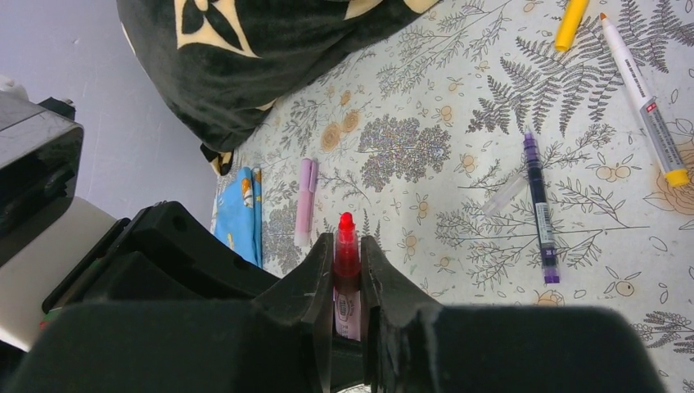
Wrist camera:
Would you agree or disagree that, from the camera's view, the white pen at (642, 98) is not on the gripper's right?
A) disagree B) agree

A

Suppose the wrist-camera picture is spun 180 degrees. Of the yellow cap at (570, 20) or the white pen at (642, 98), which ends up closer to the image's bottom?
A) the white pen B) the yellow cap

B

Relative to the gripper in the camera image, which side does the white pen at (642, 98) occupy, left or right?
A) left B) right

B

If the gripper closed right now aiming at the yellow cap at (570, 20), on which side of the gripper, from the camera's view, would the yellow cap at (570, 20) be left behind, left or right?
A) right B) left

A

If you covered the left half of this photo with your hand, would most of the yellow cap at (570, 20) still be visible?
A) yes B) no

A

